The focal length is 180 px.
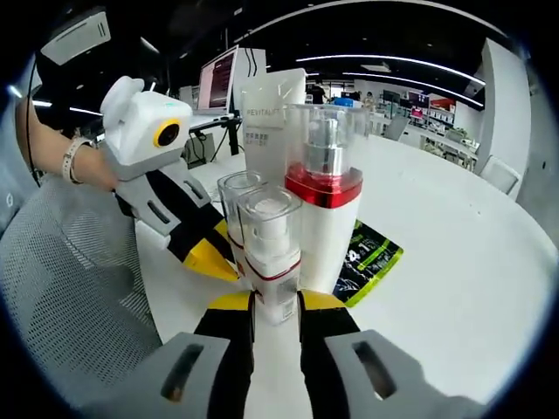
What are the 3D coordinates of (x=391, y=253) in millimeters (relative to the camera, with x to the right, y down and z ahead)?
(146, 57, 198)

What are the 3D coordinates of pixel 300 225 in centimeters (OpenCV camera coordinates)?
(1.3, 0.9, 9.8)

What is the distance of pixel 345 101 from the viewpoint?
226.9 cm

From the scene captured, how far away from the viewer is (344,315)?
3.08 inches

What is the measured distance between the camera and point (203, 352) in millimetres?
45

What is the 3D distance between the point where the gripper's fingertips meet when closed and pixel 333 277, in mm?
31

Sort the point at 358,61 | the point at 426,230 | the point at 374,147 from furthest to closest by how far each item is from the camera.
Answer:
1. the point at 358,61
2. the point at 374,147
3. the point at 426,230

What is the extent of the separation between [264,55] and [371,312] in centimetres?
530.5

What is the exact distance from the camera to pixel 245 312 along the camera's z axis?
0.258 feet

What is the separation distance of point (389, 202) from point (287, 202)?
29.7 cm

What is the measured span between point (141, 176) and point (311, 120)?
0.144 m

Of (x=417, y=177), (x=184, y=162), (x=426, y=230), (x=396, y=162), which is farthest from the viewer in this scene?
(x=396, y=162)

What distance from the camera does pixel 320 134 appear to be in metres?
0.080

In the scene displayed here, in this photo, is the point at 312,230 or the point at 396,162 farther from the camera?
the point at 396,162

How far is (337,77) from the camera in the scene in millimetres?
4289

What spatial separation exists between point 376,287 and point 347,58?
570.8cm

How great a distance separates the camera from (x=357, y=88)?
168.44 inches

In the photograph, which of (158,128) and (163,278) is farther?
(163,278)

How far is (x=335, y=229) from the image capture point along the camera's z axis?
0.313ft

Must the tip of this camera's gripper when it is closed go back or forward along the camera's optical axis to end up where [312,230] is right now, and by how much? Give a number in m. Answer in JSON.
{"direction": "back", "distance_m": 0.031}

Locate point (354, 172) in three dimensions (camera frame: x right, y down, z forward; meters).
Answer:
(0.040, -0.019, 0.089)

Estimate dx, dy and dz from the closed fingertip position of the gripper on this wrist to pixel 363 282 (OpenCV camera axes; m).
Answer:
(0.082, 0.023, 0.044)

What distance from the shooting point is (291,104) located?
0.093 meters

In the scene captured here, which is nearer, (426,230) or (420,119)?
(426,230)

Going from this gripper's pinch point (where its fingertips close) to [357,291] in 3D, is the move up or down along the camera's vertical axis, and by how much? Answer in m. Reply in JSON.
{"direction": "down", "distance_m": 0.030}

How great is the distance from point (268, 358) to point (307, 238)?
109 mm

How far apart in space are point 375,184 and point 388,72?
238.20 inches
